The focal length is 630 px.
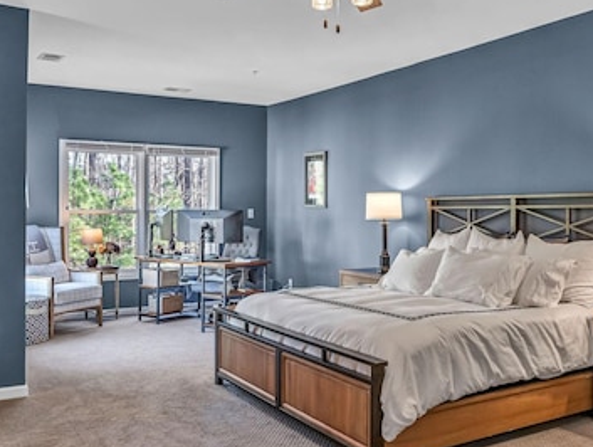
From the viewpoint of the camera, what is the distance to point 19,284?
4737mm

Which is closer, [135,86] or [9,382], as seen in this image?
[9,382]

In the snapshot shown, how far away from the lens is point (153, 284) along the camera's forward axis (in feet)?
25.1

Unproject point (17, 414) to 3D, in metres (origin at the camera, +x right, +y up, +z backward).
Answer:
(-1.85, -1.27, -4.29)

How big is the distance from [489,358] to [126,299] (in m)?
5.78

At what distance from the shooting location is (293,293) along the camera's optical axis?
480 centimetres

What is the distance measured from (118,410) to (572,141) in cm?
386

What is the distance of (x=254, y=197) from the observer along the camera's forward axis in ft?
30.1

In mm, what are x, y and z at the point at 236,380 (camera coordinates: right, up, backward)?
(-438, -1154, -4644)

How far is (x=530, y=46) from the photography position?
16.6 ft

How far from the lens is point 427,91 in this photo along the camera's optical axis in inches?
243

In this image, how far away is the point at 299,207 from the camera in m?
8.48

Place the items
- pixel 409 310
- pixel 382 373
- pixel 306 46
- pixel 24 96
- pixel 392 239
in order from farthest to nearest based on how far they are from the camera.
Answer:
pixel 392 239 → pixel 306 46 → pixel 24 96 → pixel 409 310 → pixel 382 373

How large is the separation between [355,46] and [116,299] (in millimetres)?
4343

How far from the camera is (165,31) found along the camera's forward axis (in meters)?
5.28

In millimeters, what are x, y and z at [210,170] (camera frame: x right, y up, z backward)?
(-1192, 744, -8890)

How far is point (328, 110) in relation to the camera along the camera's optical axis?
779 centimetres

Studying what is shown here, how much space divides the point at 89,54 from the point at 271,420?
3984 millimetres

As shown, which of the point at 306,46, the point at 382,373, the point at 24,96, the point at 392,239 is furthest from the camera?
the point at 392,239

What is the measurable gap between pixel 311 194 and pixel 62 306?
3271mm

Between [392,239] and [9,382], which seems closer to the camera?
[9,382]

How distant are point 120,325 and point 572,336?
5.18 m
